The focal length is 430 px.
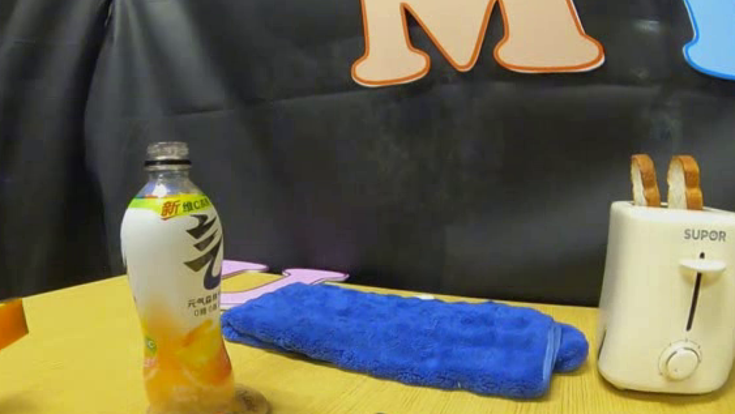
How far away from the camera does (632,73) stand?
1.558 feet

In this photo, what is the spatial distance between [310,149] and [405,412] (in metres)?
0.55

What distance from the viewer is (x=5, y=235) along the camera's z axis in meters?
0.69

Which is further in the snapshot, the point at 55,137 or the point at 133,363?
the point at 55,137

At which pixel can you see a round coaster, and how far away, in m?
(255, 412), 0.277 m

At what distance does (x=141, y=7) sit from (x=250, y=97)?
54.9 cm

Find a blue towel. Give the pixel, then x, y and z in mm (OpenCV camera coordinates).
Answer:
(407, 337), at (42, 143, 389)

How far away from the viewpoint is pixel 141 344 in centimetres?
40.2

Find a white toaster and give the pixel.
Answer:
(676,303)

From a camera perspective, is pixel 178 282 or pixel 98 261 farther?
pixel 98 261

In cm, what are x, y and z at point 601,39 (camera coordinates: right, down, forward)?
(33.6, -27.3, 48.9)

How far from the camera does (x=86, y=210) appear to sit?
93.6 centimetres

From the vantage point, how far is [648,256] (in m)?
0.28

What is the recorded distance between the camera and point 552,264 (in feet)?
1.91

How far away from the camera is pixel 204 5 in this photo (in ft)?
2.66

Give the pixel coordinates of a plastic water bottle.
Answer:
(180, 299)

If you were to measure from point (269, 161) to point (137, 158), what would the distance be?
0.42 m

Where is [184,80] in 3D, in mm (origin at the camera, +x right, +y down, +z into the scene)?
(-402, -336, 849)

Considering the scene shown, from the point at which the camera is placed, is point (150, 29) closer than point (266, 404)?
No

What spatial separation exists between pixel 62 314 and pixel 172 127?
0.56 m

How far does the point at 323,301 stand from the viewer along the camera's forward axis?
51.4 centimetres
